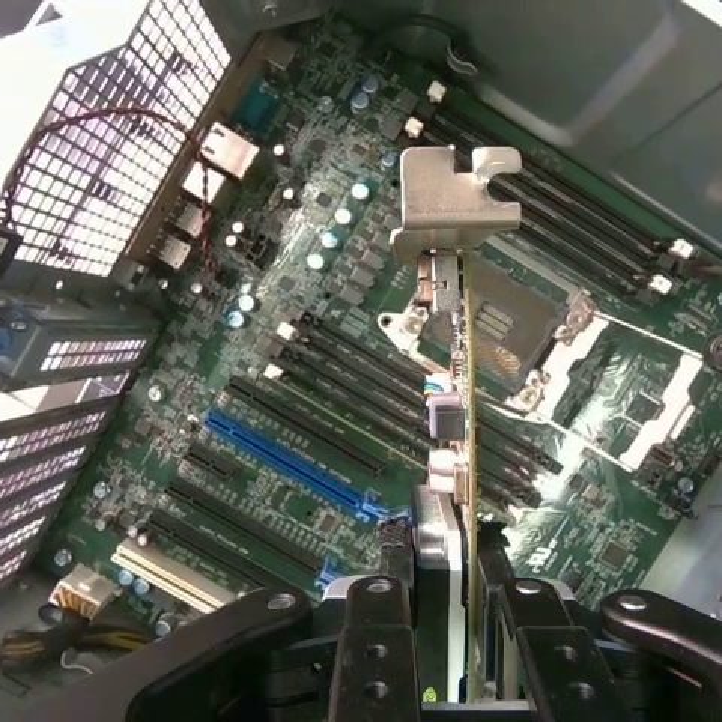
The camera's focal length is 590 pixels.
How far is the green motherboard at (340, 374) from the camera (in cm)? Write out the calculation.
Real size ≈ 29.3 cm
Opposite edges: (167, 280), (660, 548)
Apparent size = √((660 − 167)² + (548 − 280)²) = 561 px
Depth = focal length × real size / apparent size = 590 × 29.3 / 561 = 30.8 cm
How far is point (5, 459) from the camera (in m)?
0.219
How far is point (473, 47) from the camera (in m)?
0.263
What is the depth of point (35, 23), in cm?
26.5
